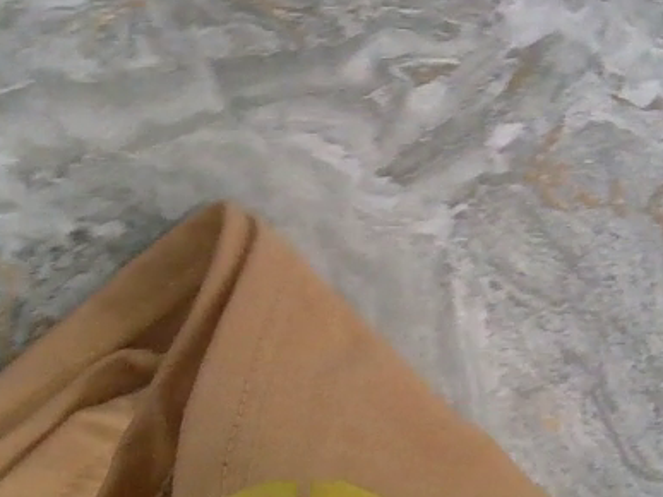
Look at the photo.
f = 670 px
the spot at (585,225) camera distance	8.0 in
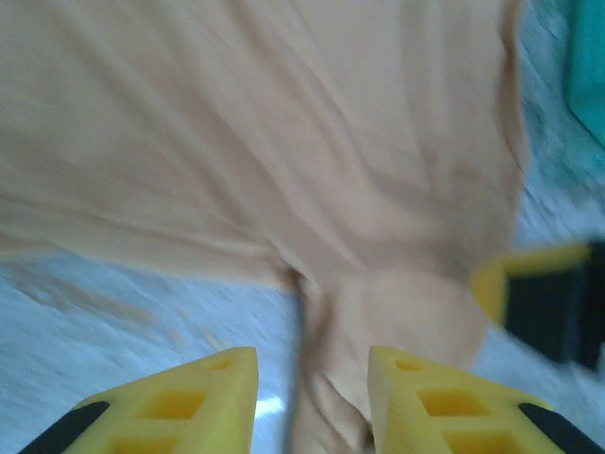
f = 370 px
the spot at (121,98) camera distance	5.5 in
